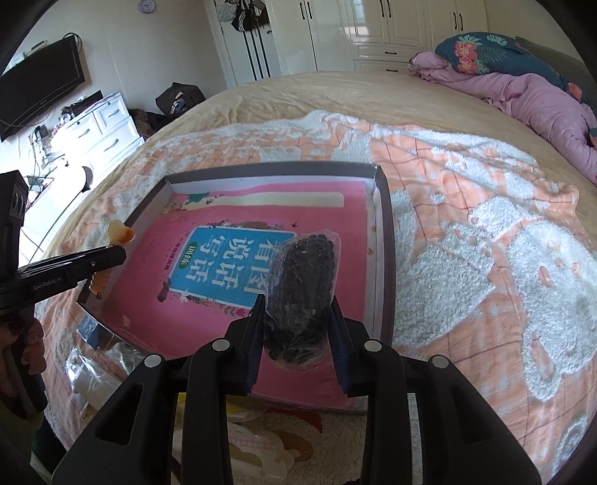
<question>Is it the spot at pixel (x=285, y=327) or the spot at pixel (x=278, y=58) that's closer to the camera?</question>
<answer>the spot at pixel (x=285, y=327)</answer>
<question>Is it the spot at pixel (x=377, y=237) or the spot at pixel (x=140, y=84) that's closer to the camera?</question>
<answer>the spot at pixel (x=377, y=237)</answer>
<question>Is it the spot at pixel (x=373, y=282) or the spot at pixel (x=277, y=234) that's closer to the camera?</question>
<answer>the spot at pixel (x=373, y=282)</answer>
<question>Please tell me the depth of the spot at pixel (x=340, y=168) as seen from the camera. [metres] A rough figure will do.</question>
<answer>approximately 0.24 m</answer>
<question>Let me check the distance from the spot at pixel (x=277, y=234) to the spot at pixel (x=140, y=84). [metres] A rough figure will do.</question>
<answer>approximately 2.28 m</answer>
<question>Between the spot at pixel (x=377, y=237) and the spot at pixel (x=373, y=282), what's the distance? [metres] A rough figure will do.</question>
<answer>approximately 0.05 m</answer>
